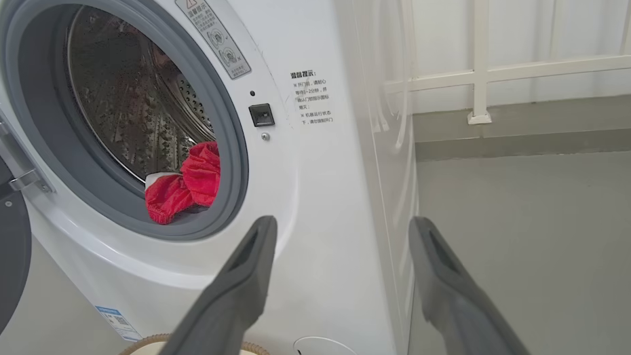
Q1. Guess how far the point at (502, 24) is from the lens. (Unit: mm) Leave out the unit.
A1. 910

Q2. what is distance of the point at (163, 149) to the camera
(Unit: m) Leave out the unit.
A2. 0.688

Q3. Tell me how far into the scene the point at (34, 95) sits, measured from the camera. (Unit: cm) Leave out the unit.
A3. 41.5

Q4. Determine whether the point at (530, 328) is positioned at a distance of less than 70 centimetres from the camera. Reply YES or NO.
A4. YES

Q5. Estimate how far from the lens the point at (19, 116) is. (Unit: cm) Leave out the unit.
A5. 42.1

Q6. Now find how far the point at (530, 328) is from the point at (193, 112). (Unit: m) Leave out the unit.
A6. 0.741

